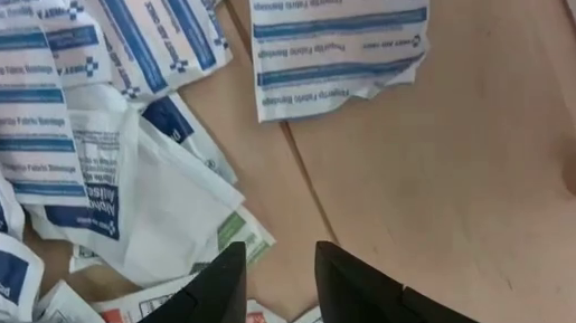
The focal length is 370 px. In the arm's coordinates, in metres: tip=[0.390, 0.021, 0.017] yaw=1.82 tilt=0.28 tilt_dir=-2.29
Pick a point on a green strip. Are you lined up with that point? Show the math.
Green strip: at (235, 222)
Where the gripper would land: (292, 241)
Error right in the picture ≈ -0.020 m
Error up in the picture ≈ 0.007 m
Picture right, in the arm's axes = (cos(yaw), sin(yaw)) = (cos(1.82), sin(1.82)) = (-0.247, 0.969)
Picture up, in the arm's axes = (-sin(yaw), cos(yaw)) = (-0.969, -0.247)
Move = error right · picture right + error up · picture up = -0.020 · (-0.247, 0.969) + 0.007 · (-0.969, -0.247) = (-0.002, -0.021) m
Goal = tip + move = (0.390, 0.021) + (-0.002, -0.021) = (0.388, 0.000) m
Distance to move = √((-0.002)² + (-0.021)²) = 0.021 m
Lined up (within 0.02 m)? 0.021 ≥ 0.02, so no
